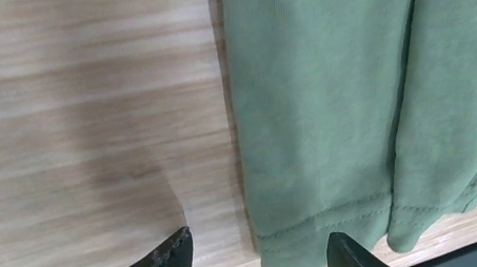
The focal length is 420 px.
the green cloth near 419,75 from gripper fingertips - 7.9 centimetres
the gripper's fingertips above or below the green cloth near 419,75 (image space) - below
